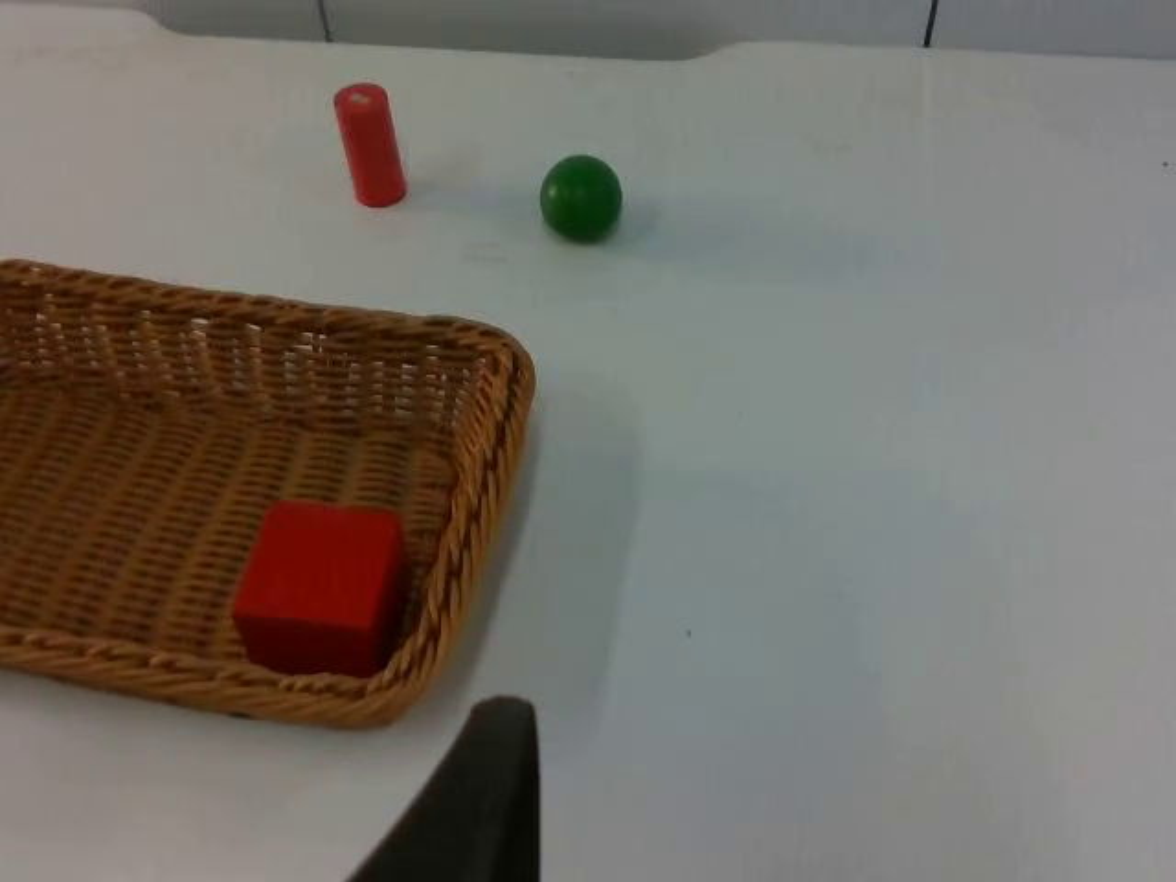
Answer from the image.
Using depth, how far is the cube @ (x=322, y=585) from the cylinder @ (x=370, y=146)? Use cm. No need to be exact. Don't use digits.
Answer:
thirty-one centimetres
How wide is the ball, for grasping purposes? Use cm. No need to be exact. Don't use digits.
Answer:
four centimetres
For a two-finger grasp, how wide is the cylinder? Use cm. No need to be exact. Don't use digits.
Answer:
three centimetres
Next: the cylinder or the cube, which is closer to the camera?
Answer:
the cube
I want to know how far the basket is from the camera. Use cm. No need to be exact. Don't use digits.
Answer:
forty-three centimetres
